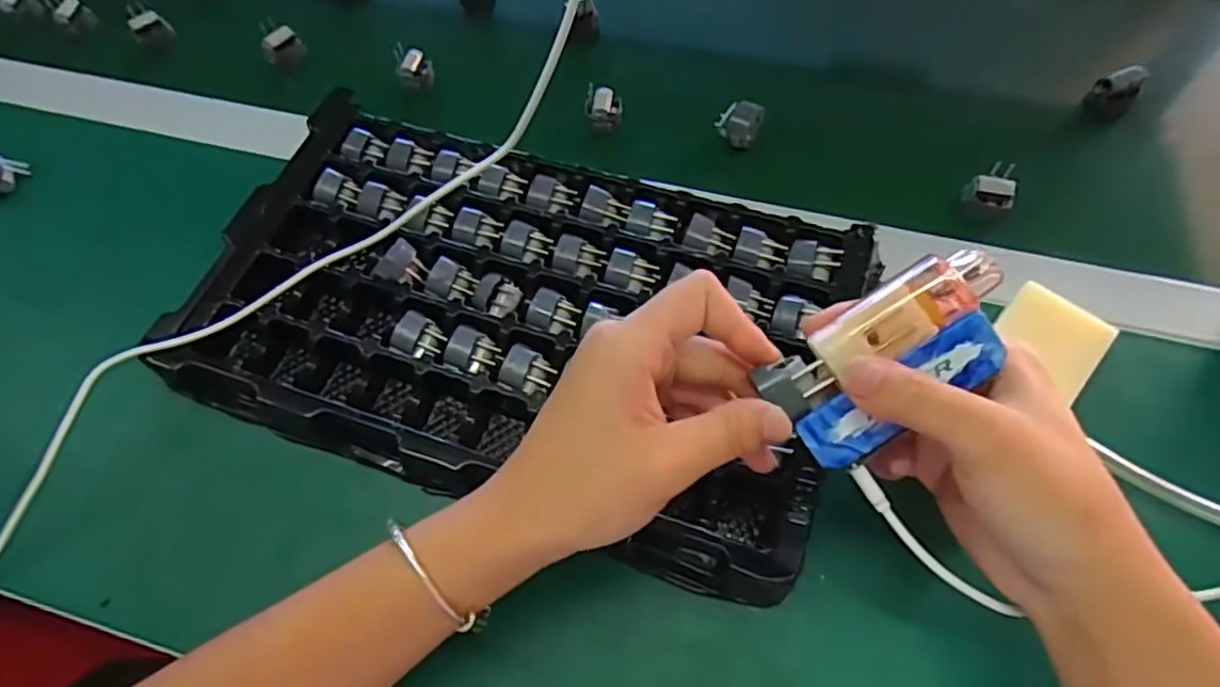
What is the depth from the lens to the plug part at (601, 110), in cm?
48.6
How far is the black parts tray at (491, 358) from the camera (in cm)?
39.2
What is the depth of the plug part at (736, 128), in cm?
47.0
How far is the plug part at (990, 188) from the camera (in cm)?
43.6
